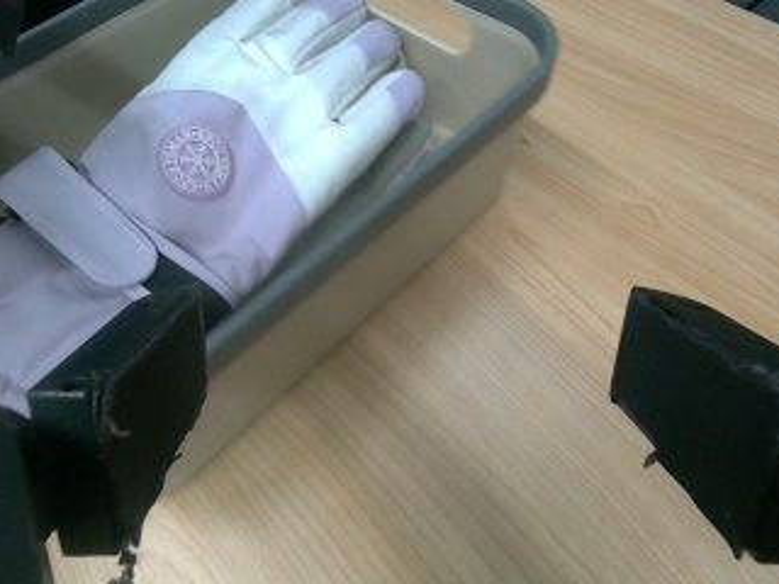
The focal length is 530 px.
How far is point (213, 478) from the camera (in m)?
0.22
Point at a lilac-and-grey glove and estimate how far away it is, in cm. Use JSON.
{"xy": [273, 108], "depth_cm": 22.6}
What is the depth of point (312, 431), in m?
0.23
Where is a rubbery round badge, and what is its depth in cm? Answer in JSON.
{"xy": [195, 156], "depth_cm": 21.1}
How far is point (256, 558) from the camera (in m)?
0.20
